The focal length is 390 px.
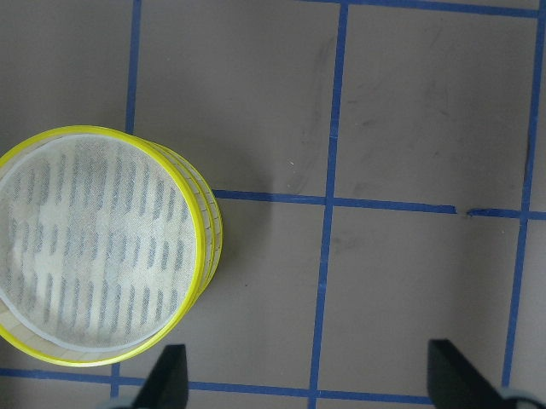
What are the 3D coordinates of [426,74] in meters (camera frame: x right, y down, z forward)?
(0.175, -0.151, 0.466)

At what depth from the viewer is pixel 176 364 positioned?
13.0cm

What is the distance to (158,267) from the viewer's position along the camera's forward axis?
1.280 ft

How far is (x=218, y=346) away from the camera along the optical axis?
0.485 m

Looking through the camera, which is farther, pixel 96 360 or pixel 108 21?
pixel 108 21

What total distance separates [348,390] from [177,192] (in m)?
0.323

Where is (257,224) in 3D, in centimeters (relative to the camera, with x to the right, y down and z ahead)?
(-2.5, 2.7, 47.6)

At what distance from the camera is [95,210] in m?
0.388

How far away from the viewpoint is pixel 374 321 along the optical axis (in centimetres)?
48.4

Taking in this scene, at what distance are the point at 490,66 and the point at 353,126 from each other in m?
0.177

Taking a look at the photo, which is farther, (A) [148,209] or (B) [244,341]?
(B) [244,341]

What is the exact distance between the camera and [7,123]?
18.44 inches

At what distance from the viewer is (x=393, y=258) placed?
18.87 inches

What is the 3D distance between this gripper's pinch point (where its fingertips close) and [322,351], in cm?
35.2

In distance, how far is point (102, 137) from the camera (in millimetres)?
383

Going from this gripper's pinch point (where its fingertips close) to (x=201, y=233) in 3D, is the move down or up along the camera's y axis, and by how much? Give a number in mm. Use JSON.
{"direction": "up", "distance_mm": 32}

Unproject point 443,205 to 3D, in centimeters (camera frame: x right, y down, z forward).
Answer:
(19.9, 0.5, 47.5)

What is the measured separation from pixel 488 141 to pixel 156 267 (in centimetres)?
40.5

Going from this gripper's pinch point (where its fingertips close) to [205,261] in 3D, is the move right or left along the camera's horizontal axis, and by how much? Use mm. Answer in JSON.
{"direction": "left", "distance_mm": 77}

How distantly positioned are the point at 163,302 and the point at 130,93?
24.9cm

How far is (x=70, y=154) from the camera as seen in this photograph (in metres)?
0.384

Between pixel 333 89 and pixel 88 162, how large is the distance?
28.1cm

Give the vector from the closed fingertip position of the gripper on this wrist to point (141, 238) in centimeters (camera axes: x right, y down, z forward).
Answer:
(-14.6, -2.4, 22.9)

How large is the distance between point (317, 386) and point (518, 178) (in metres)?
0.352

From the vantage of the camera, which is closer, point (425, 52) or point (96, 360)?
point (96, 360)
